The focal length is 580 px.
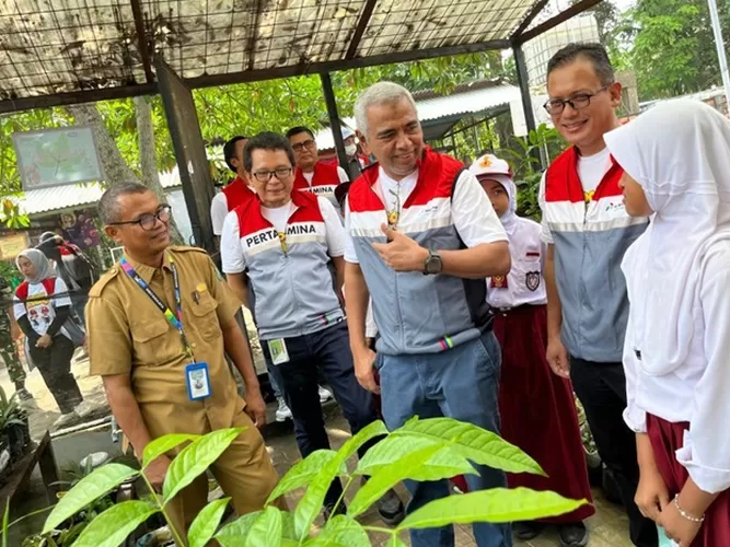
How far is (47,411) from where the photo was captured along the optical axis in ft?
13.8

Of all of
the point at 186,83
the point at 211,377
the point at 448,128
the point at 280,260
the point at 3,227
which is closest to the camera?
the point at 211,377

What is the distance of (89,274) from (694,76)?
11783 mm

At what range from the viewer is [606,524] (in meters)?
2.37

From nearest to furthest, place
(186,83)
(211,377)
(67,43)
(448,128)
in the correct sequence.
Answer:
(211,377)
(67,43)
(186,83)
(448,128)

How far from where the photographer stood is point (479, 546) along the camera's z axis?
1857mm

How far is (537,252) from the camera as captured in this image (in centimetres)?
232

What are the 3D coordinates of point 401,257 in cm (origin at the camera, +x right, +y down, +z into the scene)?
(10, -4, 162)

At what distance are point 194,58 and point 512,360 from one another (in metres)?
2.65

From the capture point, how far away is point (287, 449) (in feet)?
12.3

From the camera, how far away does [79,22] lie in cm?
300

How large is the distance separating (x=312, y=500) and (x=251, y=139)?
7.35ft

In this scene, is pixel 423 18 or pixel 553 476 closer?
pixel 553 476

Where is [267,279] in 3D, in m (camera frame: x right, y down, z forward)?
(-0.43, 0.03, 2.56)

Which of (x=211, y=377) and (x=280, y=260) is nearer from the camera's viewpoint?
(x=211, y=377)

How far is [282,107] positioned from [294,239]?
443 centimetres

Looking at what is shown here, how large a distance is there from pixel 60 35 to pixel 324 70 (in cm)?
158

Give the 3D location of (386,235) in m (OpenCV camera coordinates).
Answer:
(0.06, -0.11, 1.70)

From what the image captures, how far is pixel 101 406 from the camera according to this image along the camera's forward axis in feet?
14.0

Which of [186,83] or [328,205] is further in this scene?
[186,83]

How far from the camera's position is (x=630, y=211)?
128cm

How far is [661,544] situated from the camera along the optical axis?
1319 millimetres

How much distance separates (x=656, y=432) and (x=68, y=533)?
200cm
